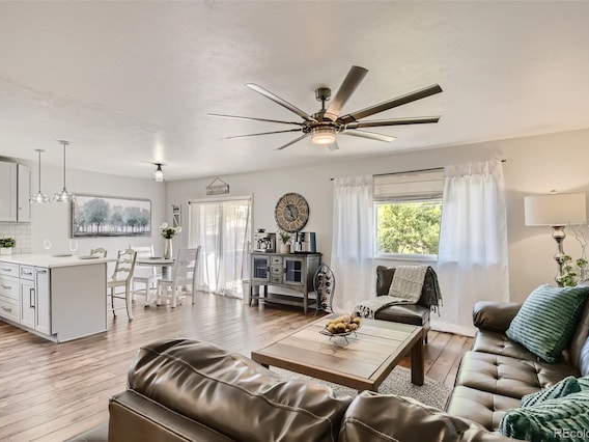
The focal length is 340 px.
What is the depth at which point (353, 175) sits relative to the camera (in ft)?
17.1

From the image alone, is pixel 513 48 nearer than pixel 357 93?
Yes

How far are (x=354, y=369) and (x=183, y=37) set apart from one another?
216cm

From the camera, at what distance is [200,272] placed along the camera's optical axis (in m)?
7.15

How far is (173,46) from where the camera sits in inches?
78.6

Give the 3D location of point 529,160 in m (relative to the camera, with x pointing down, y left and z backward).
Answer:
(-0.70, -2.71, -4.00)

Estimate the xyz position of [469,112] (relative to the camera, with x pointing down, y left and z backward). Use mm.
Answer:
(-1005, -1619, -3206)

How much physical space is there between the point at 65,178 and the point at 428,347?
6.20 m

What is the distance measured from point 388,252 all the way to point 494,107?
245cm

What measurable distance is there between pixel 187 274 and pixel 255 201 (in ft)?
5.90

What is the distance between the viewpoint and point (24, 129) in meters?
3.63

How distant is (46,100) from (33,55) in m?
0.84

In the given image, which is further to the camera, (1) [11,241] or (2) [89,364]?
(1) [11,241]

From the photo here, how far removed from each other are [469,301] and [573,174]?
1.80m

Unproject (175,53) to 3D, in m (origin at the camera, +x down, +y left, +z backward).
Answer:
(-1.02, 0.72, -2.08)

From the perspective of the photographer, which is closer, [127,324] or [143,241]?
[127,324]

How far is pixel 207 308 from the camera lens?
5.50 metres

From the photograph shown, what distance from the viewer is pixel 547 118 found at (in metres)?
3.38

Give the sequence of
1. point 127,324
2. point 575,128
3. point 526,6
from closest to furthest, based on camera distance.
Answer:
point 526,6, point 575,128, point 127,324

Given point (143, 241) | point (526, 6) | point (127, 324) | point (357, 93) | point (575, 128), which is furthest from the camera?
point (143, 241)

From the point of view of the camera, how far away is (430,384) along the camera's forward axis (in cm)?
282

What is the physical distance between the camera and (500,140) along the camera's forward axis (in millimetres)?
4168

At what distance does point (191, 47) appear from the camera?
79.0 inches
